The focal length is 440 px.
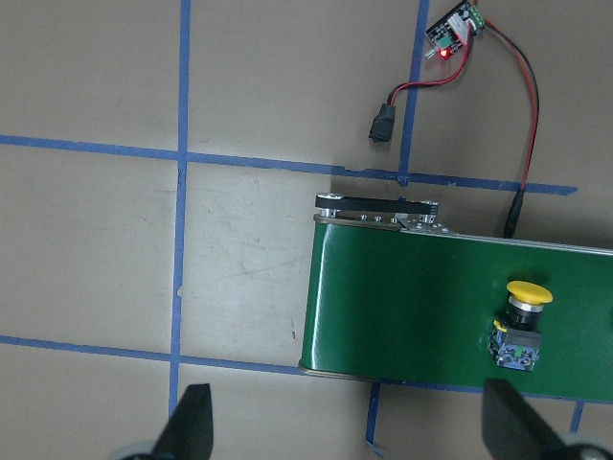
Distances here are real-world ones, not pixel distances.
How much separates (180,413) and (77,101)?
451 mm

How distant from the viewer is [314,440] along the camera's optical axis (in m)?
0.541

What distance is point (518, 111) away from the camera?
0.459 metres

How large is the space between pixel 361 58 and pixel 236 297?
0.961ft

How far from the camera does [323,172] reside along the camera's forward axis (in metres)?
0.479

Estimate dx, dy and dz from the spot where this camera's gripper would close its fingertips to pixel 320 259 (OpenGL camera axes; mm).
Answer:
(-2, 31, -262)

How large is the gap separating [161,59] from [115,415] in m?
0.422

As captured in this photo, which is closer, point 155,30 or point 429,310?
point 429,310

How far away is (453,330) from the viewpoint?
43.0cm

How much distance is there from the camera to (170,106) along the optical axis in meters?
0.472

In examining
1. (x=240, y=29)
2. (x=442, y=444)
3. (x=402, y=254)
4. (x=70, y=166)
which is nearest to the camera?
(x=402, y=254)

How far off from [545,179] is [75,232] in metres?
0.520

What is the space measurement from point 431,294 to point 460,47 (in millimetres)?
249

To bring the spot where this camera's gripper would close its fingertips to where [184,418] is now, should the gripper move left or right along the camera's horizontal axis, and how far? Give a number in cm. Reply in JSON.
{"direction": "left", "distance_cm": 4.7}

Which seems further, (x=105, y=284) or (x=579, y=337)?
(x=105, y=284)

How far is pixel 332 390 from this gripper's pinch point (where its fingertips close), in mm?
390

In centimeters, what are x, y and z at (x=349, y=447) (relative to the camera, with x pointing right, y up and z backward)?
(4.9, -26.2, -54.1)

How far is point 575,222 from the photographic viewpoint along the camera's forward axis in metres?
0.479

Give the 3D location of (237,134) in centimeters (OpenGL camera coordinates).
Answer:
(-7.7, 10.4, -47.5)

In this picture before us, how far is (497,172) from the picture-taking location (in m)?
0.472

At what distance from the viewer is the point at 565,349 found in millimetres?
432

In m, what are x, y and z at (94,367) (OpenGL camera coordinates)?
(-0.258, -0.163, -0.534)

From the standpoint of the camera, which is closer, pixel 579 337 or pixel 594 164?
pixel 579 337

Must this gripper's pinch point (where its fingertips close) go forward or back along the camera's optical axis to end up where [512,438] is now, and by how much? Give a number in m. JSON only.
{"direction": "back", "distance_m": 0.037}

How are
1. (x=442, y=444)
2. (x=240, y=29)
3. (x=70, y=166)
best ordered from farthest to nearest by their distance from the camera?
1. (x=442, y=444)
2. (x=70, y=166)
3. (x=240, y=29)

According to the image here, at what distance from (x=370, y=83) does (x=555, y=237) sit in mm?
260

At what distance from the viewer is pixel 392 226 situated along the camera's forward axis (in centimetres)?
41.4
